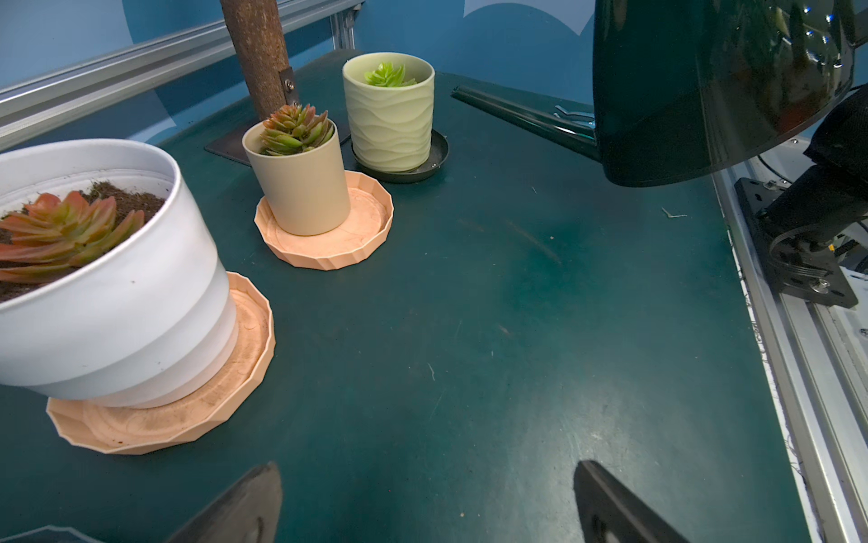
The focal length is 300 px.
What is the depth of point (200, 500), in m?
0.187
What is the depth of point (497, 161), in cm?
43.2
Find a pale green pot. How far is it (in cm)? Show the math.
Pixel: (390, 118)
Edge pixels: (347, 114), (433, 112)
Apparent size = √((433 − 347)² + (114 − 112)²) = 86 px
Actual size ≈ 9.9 cm
Distance from the camera = focal length × actual size / apparent size = 300 × 9.9 / 86 = 34.5 cm
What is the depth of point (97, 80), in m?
0.319
